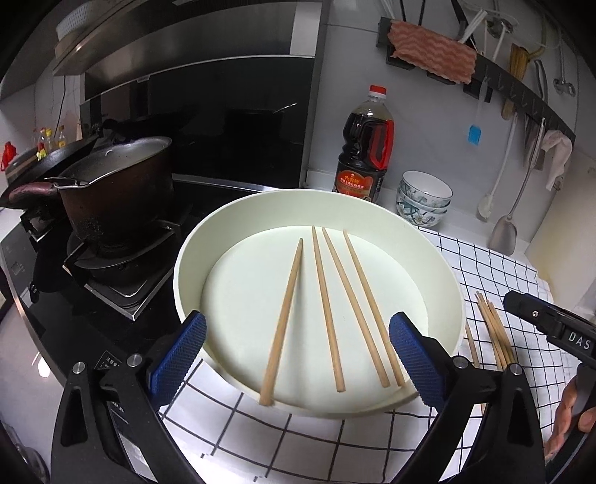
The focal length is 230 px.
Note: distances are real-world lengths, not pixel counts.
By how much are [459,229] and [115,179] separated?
0.675 meters

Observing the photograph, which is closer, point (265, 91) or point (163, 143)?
point (163, 143)

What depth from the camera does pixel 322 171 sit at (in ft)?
1.706

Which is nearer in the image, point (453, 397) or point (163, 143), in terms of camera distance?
point (453, 397)

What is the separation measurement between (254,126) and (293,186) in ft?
0.503

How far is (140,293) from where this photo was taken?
23.2cm

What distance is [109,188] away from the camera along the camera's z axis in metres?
0.180

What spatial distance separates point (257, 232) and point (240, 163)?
0.235 meters

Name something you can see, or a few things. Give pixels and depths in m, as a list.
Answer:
- cream basin [440,260]: 0.234 m

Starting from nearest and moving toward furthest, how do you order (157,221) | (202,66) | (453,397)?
(453,397) < (157,221) < (202,66)

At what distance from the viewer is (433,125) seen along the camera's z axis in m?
0.382

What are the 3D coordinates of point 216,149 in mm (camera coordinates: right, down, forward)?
(-186, -226, 459)

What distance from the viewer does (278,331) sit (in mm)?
195

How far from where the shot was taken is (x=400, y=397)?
12.2cm

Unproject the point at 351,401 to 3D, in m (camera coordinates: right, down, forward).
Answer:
(0.044, 0.126, 0.154)

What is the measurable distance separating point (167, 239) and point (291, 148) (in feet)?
0.961

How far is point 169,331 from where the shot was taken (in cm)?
21.1

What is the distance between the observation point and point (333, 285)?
0.259m
